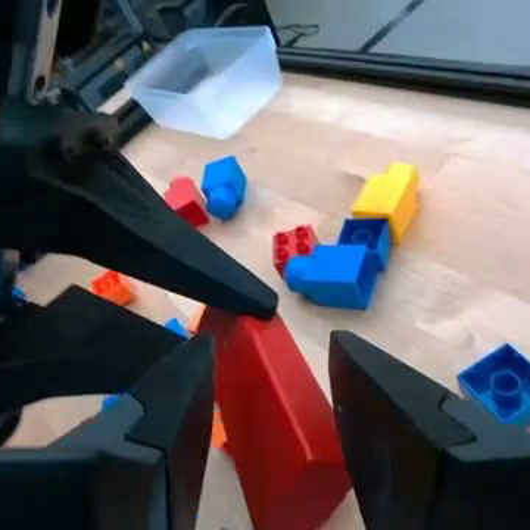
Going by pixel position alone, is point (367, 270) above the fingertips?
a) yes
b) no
a) yes
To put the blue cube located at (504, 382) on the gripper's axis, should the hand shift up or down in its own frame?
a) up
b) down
b) down
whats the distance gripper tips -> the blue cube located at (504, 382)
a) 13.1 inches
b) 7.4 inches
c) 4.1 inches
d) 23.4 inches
b) 7.4 inches
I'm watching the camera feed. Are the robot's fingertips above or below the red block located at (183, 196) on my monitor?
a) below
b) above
a) below
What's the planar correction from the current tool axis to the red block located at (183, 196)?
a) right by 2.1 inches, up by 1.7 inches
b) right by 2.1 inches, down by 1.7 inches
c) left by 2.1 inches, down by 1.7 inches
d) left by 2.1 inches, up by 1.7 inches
c) left by 2.1 inches, down by 1.7 inches
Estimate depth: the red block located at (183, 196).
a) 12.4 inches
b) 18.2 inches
b) 18.2 inches
